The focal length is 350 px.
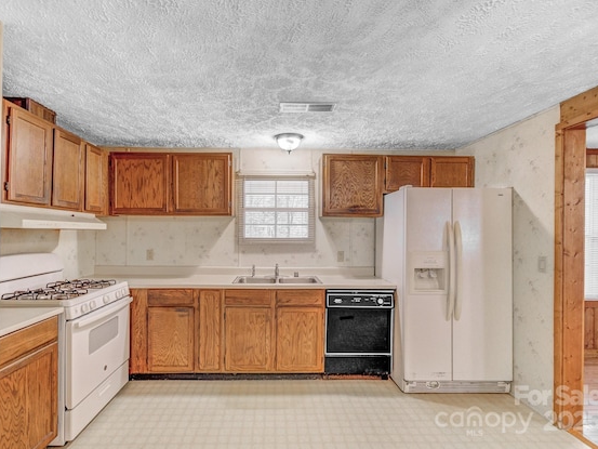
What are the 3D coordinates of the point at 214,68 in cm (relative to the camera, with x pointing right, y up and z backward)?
(-48, 88, -195)

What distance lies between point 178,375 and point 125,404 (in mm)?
554

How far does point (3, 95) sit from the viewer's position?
7.51 feet

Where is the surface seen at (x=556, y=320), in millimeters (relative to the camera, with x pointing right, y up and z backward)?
(1838, -690, -2613)

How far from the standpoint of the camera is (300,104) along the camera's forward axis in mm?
2473

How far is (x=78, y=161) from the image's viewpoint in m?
2.86

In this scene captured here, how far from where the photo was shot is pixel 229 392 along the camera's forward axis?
9.90 ft

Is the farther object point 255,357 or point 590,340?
point 590,340

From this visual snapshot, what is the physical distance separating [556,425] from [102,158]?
4360 millimetres

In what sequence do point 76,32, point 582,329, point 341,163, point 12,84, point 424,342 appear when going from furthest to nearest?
point 341,163 → point 424,342 → point 582,329 → point 12,84 → point 76,32

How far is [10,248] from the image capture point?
8.57 ft

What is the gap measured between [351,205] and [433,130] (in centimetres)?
103

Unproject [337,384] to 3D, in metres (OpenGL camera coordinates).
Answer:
(0.35, -1.46, -3.23)

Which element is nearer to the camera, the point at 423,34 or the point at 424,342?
the point at 423,34

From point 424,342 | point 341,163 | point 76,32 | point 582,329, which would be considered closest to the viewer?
point 76,32

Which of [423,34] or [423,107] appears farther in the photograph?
[423,107]

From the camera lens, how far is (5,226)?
82.0 inches

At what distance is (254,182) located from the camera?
12.8ft

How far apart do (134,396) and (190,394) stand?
464mm

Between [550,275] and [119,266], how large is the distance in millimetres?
4002

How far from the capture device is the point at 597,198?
414cm

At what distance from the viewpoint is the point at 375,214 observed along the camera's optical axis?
3680mm

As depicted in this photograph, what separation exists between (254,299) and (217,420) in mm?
1042
